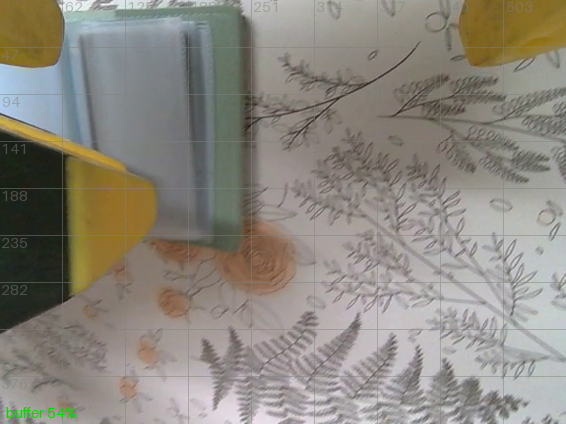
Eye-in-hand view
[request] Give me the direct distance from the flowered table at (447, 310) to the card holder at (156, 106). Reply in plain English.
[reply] Just about 154 mm.
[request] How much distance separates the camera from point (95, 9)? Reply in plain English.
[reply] About 185 mm.
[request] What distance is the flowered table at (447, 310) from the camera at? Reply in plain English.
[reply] It's about 195 mm away.
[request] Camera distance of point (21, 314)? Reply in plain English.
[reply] The depth is 100 mm.
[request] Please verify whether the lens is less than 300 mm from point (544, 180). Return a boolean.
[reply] True
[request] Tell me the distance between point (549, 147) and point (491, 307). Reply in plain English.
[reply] About 70 mm.
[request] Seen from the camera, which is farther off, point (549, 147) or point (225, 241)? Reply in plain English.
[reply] That's point (225, 241).
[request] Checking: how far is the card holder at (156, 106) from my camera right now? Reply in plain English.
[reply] Approximately 186 mm.
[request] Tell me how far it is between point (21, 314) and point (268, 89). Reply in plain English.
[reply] I get 123 mm.
